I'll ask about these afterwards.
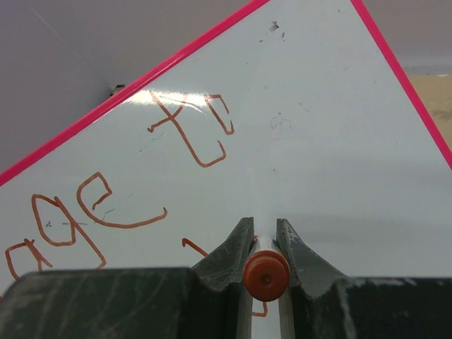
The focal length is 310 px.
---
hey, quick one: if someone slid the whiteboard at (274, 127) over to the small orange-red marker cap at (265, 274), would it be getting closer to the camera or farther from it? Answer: Closer.
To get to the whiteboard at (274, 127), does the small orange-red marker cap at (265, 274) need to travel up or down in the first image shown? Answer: Up.
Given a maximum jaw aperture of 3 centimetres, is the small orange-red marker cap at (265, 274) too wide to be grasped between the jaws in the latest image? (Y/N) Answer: N.
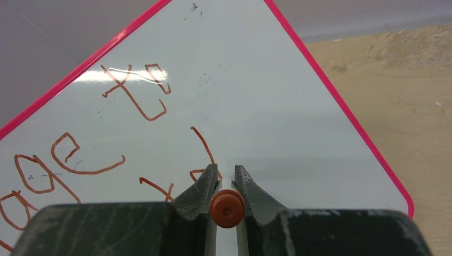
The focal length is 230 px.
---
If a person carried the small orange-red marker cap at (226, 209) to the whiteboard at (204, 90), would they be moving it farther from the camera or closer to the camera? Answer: Farther.
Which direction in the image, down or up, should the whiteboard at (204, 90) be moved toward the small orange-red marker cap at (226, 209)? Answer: Down.
